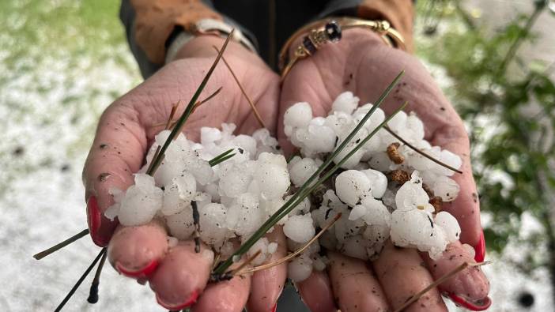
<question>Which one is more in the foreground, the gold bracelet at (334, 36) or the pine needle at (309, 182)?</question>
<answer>the pine needle</answer>
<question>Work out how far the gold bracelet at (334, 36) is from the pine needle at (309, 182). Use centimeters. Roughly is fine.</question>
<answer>14 centimetres</answer>
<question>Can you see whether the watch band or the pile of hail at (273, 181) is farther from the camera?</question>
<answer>the watch band</answer>
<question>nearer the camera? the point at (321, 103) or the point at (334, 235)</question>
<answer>the point at (334, 235)</answer>
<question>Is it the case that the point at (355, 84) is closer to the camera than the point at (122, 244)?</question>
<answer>no</answer>
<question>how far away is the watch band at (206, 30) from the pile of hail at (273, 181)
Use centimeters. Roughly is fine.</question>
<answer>14 centimetres</answer>
